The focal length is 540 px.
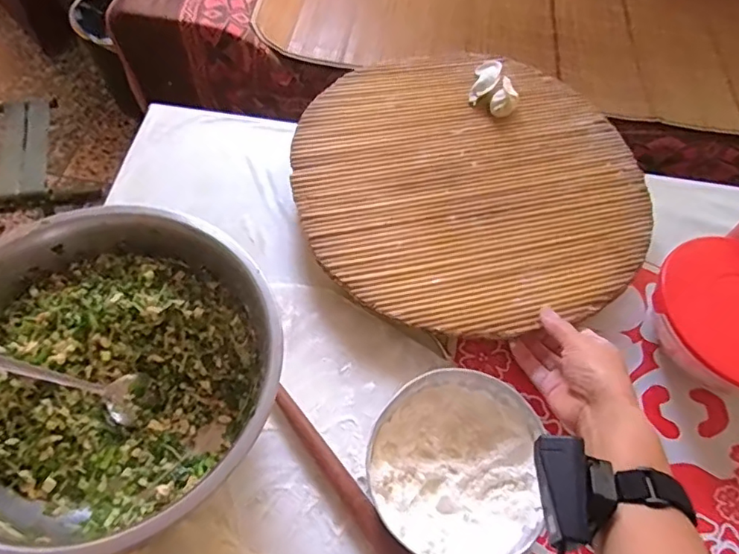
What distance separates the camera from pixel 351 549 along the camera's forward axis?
44.0 centimetres

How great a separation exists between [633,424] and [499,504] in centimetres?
12.3

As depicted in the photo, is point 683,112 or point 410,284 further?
point 683,112

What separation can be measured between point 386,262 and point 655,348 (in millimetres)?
308

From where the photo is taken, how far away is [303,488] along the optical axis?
1.518 feet

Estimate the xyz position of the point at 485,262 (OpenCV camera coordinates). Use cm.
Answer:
(12.1, -1.5, 56.2)

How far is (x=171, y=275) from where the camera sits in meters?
0.480

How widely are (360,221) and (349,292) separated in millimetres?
90

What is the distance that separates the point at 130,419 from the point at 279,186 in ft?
1.046

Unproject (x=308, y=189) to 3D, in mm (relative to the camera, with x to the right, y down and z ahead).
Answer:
(-66, -95, 585)

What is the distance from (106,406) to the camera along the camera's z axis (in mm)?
447

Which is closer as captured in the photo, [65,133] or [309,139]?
[309,139]

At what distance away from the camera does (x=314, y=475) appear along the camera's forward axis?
1.534ft

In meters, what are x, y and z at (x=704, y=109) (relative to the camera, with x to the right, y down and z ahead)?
(0.683, -0.341, 1.098)

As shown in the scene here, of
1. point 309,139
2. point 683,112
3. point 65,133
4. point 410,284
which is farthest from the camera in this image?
point 65,133

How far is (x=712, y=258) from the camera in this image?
0.551 meters

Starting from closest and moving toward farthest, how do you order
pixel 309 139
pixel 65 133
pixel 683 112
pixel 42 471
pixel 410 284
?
1. pixel 42 471
2. pixel 410 284
3. pixel 309 139
4. pixel 683 112
5. pixel 65 133

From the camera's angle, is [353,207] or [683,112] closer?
[353,207]

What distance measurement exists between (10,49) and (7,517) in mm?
1641

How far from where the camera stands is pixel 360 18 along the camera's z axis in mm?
1116

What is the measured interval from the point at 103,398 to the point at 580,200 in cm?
52.6

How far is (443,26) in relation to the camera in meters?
1.153

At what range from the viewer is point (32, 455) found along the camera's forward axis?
0.432m
